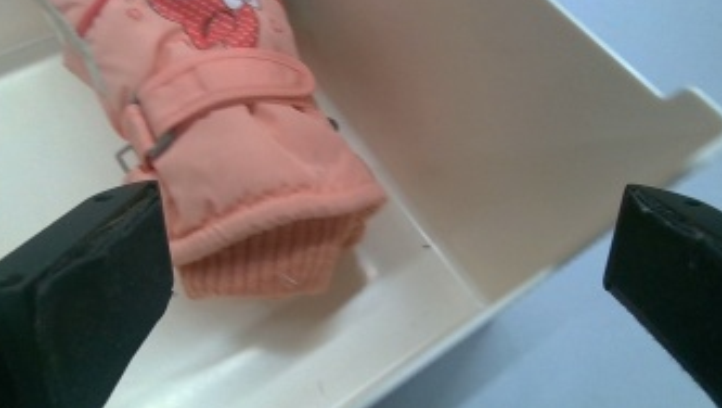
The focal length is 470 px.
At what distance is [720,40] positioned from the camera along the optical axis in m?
0.322

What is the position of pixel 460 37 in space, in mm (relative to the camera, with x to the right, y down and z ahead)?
(37, -61, 174)

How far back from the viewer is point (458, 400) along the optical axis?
8.05 inches

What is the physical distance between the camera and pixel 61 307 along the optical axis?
0.062 meters

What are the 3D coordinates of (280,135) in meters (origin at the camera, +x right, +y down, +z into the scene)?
(-0.028, -0.024, 0.163)

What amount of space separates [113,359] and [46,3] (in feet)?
0.502

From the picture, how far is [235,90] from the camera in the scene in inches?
6.33

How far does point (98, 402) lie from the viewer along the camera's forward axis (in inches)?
2.71

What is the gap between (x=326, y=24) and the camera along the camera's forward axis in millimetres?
237

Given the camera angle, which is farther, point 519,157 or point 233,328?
point 233,328

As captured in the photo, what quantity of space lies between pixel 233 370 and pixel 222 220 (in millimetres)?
87

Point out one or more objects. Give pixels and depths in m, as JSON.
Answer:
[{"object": "box", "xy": [504, 116], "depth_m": 0.176}, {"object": "glove", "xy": [246, 170], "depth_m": 0.152}]

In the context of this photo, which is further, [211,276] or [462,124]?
[462,124]

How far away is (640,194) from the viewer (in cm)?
8.5

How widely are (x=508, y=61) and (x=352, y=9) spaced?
0.279 feet

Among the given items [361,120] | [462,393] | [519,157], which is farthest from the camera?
[361,120]

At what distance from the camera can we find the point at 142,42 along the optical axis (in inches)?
6.57

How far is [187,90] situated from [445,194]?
122 mm
